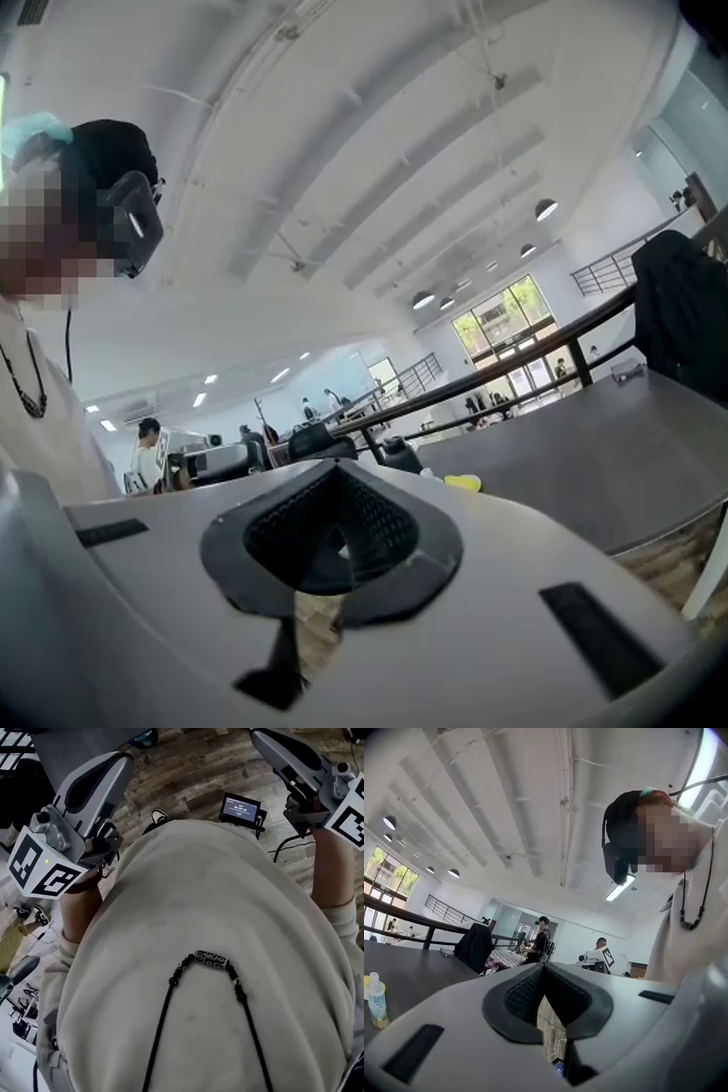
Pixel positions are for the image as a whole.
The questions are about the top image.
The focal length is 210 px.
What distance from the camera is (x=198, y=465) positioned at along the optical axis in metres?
0.201

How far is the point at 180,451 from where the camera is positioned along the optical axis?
21.6 centimetres

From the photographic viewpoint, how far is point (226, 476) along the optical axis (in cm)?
20.3

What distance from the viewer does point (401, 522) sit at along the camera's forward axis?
7.2 centimetres

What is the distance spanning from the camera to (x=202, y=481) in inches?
7.82

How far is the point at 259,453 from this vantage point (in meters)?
0.222
